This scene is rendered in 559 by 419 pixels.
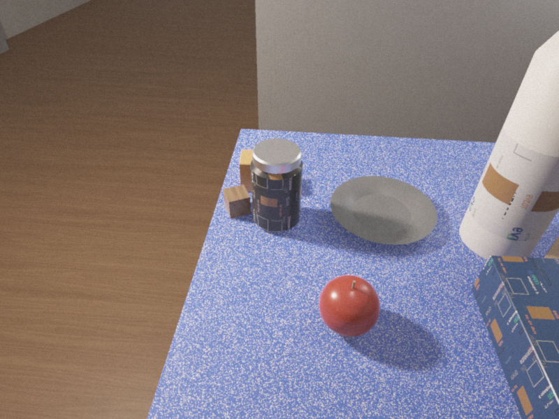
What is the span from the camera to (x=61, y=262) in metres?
1.451

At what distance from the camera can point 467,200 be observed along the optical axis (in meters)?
0.576

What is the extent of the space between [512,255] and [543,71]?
217mm

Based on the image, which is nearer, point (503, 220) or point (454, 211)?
point (503, 220)

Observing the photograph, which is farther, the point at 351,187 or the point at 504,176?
the point at 351,187

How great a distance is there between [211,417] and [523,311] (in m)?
0.299

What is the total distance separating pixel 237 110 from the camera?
93.40 inches

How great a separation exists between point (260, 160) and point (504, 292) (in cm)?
28.6

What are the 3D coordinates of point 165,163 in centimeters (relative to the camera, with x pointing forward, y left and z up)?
(194.2, 56.5, 22.6)

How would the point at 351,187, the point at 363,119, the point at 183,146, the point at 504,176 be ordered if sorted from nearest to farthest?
the point at 504,176, the point at 351,187, the point at 363,119, the point at 183,146

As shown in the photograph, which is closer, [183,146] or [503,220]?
[503,220]

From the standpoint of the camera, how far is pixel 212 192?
1775 mm

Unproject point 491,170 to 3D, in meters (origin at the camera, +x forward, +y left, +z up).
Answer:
(0.445, -0.240, 0.044)

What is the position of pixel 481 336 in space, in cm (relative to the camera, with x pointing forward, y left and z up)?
(40.9, -21.0, -13.2)

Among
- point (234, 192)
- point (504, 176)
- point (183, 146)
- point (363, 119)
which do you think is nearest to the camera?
point (504, 176)

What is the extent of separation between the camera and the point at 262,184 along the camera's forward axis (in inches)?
18.43

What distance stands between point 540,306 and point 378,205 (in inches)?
9.37

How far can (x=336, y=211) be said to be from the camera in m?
0.533

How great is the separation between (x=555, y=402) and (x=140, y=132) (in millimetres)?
2184

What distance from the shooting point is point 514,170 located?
41.5 centimetres

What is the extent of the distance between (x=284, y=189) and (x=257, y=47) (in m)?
0.582

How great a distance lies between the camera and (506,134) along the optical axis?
16.43 inches

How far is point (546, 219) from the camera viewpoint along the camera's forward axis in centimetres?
43.8
